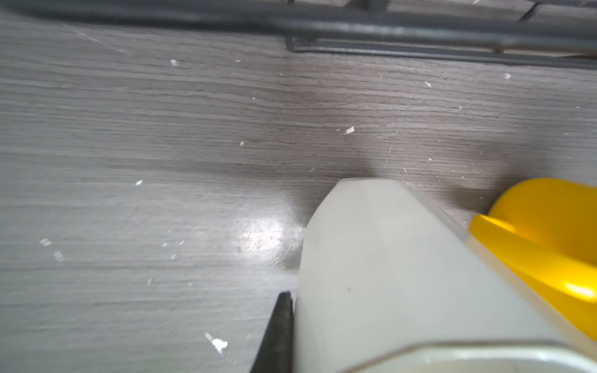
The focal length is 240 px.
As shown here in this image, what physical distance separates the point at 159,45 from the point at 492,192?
0.817 feet

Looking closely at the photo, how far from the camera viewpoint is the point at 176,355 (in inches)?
7.35

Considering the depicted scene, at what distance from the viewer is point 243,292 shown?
7.09 inches

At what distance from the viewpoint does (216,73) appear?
0.456ft

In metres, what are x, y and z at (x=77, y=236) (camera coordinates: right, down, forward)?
(-0.142, 0.030, 0.155)

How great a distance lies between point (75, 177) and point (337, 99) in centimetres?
16.9

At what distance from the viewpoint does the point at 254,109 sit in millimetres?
147

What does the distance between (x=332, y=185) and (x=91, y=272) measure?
17.1 cm

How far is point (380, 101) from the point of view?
155mm

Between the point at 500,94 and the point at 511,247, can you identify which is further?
the point at 500,94

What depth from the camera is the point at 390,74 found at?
151 millimetres

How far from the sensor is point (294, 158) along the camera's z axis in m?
0.158

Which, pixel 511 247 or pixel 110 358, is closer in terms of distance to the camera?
pixel 511 247

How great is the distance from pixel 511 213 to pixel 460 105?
0.257ft

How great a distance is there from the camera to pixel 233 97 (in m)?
0.144

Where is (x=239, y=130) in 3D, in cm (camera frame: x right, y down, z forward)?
(-3.7, -3.4, 15.0)
